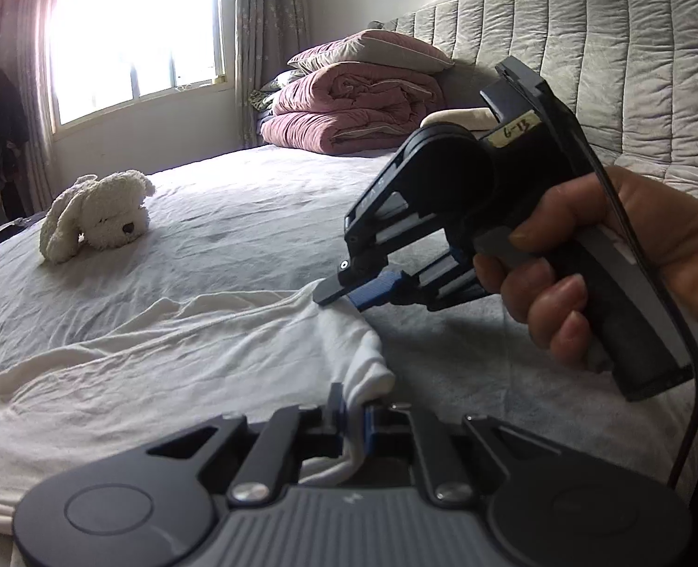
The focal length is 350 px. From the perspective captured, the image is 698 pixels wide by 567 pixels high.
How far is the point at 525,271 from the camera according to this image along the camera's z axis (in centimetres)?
14.1

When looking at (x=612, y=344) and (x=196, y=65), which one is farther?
(x=196, y=65)

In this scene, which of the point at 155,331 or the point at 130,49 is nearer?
the point at 155,331

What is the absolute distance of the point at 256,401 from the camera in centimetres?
16.6

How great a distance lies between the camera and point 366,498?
56 mm

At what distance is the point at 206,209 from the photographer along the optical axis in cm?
56.9

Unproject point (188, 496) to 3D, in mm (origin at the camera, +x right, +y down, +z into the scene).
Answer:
(-30, 39, 51)

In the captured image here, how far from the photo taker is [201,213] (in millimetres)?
548

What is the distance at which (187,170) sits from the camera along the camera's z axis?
1167 mm

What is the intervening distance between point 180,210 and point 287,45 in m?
2.325

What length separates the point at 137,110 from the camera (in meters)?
1.964

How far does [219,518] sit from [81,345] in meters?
0.242

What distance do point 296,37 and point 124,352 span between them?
2.786 meters

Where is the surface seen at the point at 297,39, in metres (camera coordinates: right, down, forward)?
(-0.394, -1.891, 2.185)

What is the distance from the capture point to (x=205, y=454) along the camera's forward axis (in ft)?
0.215

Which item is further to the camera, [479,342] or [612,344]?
[479,342]

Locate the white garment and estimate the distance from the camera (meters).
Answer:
(180,353), 0.202 meters

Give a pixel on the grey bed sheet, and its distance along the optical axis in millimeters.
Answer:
(245, 214), 509 millimeters

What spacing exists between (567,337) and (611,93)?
0.919 metres
